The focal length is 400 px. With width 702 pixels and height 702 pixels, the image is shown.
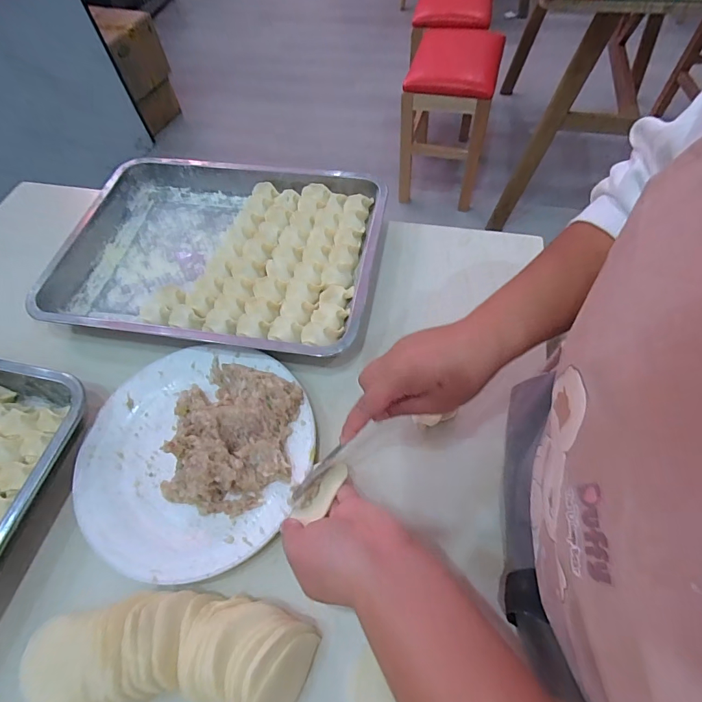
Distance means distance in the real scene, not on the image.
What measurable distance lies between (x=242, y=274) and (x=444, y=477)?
32.8cm

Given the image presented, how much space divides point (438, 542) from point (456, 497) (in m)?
0.043

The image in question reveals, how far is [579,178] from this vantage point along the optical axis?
164.0 centimetres

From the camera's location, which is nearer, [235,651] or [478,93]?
[235,651]

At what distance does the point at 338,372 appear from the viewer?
17.31 inches

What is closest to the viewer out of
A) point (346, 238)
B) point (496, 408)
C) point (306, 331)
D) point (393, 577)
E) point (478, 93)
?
point (393, 577)

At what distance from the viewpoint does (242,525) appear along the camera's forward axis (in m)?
0.356

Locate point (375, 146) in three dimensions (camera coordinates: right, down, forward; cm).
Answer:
(10.5, -88.7, 174.7)

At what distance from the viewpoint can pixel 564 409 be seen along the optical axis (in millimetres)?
196

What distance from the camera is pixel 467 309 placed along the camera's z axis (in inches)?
18.61

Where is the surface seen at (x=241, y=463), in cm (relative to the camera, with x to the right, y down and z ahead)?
(-10.0, 10.2, 36.6)

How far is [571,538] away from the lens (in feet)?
0.556

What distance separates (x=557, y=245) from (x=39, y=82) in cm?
191.8

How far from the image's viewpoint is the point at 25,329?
20.74 inches

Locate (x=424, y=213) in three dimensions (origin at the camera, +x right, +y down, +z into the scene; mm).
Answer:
(303, -565, 1660)

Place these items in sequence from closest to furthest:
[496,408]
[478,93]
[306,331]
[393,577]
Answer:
[393,577] → [496,408] → [306,331] → [478,93]

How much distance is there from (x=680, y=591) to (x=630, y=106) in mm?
1930

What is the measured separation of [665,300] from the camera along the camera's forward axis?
0.150 meters

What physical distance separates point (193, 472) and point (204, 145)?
1918mm

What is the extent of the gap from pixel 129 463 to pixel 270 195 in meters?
0.377

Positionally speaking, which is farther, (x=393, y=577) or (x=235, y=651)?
(x=235, y=651)

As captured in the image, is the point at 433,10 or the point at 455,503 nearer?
the point at 455,503

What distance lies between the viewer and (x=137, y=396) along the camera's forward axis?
42.6 cm
